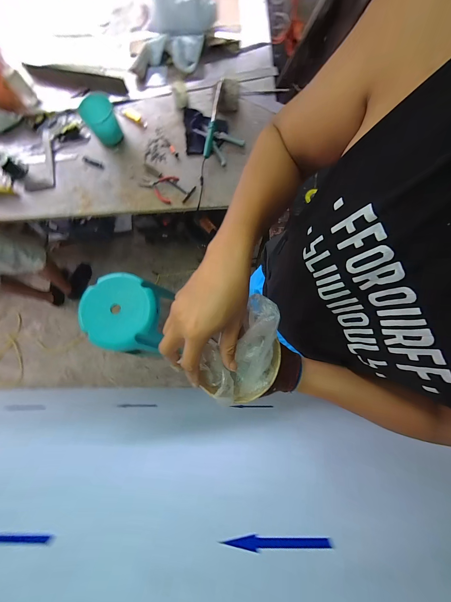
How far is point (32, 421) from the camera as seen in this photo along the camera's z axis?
1.060 m

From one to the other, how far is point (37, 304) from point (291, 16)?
100.11 inches

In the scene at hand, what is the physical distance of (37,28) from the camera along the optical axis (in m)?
1.065

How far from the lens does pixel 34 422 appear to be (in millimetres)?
1049

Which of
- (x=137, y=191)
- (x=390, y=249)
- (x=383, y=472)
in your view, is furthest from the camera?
(x=137, y=191)

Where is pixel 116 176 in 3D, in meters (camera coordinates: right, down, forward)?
(-0.418, -0.475, 0.869)

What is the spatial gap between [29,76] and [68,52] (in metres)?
0.224

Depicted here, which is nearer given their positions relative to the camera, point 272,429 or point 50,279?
point 272,429

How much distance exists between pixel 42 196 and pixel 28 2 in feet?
3.235

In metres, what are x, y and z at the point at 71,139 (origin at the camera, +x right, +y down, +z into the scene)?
(-0.610, -0.642, 0.900)

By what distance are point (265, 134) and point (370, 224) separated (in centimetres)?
19.7

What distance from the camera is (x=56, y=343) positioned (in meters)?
1.430

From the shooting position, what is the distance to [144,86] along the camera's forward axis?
3.153 feet

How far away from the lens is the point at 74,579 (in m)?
0.412

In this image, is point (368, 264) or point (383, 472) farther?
point (383, 472)

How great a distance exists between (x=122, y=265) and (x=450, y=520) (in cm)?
164.4

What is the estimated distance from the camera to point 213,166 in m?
0.852

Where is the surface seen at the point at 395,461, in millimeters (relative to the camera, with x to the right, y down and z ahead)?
(486, 459, 649)

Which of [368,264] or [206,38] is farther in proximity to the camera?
[206,38]

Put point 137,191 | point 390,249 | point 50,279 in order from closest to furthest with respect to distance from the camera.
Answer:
point 390,249 → point 137,191 → point 50,279

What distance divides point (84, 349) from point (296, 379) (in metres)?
1.477

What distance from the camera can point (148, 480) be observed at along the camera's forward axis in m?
0.630

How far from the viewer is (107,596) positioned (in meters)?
0.378
